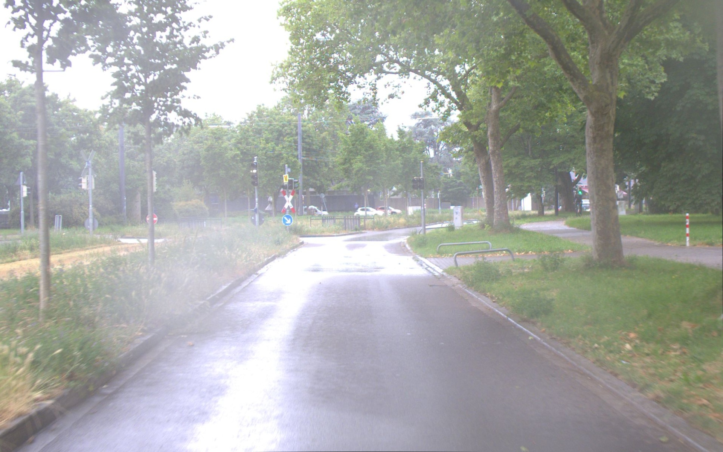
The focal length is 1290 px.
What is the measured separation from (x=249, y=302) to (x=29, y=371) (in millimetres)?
10982

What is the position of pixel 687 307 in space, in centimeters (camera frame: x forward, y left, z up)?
(1569, -399, -104)

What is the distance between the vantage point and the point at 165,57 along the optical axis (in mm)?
19820

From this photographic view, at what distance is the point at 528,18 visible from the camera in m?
25.5

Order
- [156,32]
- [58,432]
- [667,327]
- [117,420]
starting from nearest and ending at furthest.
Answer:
1. [58,432]
2. [117,420]
3. [667,327]
4. [156,32]

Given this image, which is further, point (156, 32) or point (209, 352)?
point (156, 32)

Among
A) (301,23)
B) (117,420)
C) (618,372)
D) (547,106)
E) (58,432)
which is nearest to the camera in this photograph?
(58,432)

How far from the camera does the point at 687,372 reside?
1136cm

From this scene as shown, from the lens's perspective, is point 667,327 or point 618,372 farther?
point 667,327

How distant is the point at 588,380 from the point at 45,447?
525 cm

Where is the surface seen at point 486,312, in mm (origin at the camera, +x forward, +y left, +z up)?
(18733, -1855, -1319)

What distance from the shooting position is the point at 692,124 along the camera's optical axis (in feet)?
164

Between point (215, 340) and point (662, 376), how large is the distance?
529 cm

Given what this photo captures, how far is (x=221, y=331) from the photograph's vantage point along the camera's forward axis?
1542 cm

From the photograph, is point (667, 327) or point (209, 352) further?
point (667, 327)

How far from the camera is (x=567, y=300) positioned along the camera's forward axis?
19053 mm

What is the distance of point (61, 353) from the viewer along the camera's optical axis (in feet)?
33.3

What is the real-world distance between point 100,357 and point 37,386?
1589 millimetres

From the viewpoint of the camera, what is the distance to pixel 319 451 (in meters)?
8.08

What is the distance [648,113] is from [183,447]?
49097 millimetres

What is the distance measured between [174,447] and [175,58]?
13.1 metres

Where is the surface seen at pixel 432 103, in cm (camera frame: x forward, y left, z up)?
(5576, -315, 506)

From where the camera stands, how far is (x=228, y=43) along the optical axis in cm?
2098
